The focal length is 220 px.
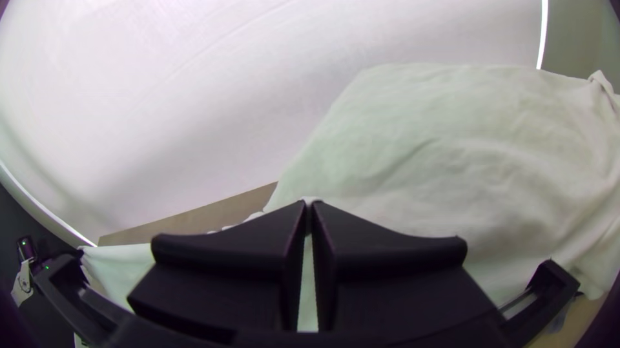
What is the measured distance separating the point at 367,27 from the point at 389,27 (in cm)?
3.2

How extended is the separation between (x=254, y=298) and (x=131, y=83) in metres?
0.328

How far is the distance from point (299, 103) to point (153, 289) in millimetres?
289

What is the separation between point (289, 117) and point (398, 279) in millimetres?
290

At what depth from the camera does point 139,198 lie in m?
0.381

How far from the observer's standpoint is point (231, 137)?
0.321m

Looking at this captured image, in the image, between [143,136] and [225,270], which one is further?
[143,136]

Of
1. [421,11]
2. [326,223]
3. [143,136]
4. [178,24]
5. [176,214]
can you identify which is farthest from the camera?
[176,214]

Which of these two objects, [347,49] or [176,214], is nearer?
[347,49]

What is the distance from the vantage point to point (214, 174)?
364mm

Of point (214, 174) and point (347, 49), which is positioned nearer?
point (347, 49)

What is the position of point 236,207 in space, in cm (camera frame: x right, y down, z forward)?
(-11.3, 9.0, 31.7)

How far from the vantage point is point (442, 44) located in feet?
0.872

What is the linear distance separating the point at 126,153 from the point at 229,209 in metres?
0.226

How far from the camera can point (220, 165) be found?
353 mm

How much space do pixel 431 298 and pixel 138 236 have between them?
0.567 meters

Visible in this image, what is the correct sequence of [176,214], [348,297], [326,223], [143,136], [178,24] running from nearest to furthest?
[348,297]
[326,223]
[178,24]
[143,136]
[176,214]

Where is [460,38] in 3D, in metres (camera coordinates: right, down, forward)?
(0.239, -0.174, 0.261)

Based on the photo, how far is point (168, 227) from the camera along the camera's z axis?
1.132ft

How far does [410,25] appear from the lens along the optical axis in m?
0.245

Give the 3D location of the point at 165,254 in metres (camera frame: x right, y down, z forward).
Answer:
(-0.031, 0.023, 0.036)

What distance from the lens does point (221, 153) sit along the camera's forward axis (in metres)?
0.336

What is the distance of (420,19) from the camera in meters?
0.238
